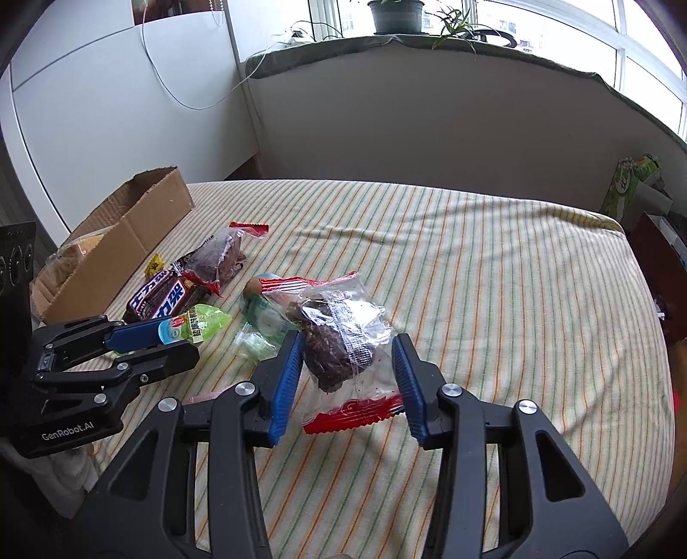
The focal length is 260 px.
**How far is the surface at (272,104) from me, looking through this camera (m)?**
0.646 m

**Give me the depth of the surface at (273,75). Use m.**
0.570 m

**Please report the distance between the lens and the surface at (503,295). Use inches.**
6.6 in

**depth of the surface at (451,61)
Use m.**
0.415 m

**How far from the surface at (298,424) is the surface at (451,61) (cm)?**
67.8 cm

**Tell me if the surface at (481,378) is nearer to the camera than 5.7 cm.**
nope

